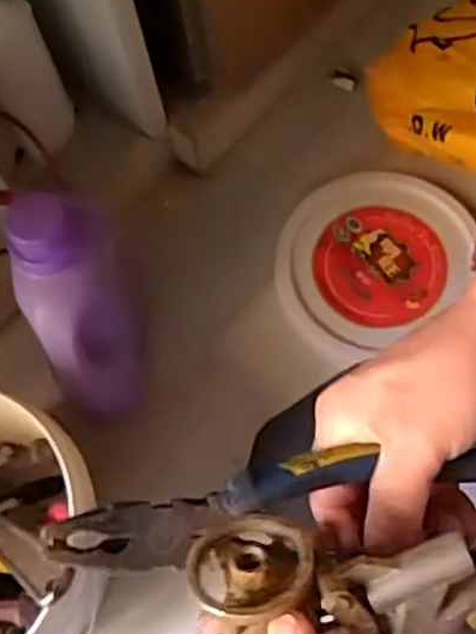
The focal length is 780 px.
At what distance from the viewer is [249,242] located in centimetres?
86.9

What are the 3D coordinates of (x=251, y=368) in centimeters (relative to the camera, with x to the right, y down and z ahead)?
(1.4, 5.1, 79.8)

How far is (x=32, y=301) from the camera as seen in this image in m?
0.639

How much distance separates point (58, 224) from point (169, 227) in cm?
27.9

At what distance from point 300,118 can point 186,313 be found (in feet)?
0.967

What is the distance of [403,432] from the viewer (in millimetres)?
340

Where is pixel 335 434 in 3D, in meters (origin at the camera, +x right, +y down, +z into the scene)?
(0.045, 0.054, 0.364)

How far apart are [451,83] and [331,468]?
50.9 centimetres

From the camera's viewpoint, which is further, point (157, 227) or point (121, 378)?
point (157, 227)

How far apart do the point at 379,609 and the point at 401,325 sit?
1.666ft

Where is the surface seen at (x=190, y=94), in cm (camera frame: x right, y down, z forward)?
(-5.2, -24.3, 83.9)

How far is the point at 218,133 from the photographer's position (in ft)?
2.948

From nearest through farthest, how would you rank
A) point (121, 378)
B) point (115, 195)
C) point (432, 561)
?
point (432, 561), point (121, 378), point (115, 195)

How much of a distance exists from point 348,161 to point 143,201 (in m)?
0.251

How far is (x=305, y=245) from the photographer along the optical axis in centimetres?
83.3

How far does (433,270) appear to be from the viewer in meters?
0.812

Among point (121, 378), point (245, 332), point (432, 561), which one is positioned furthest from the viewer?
point (245, 332)

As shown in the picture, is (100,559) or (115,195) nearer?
(100,559)

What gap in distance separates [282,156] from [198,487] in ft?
1.299

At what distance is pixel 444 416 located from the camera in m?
0.338

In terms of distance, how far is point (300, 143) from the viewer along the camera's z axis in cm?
93.0

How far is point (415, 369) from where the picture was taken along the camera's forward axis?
34.3 cm

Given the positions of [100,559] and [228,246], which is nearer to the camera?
[100,559]
